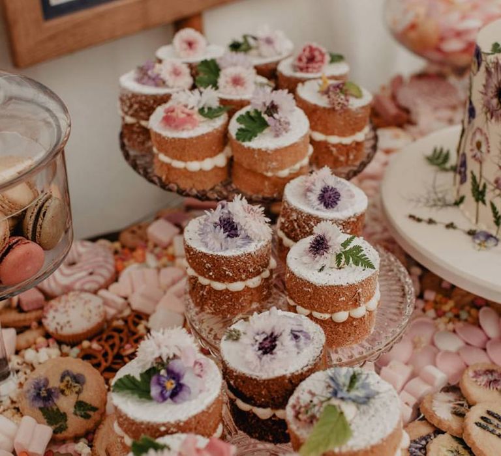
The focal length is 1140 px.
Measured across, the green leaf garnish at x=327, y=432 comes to 0.019m.
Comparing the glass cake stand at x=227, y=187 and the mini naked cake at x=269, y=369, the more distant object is the glass cake stand.
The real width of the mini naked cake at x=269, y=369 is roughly 0.055m.
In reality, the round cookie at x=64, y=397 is 0.060m wide.
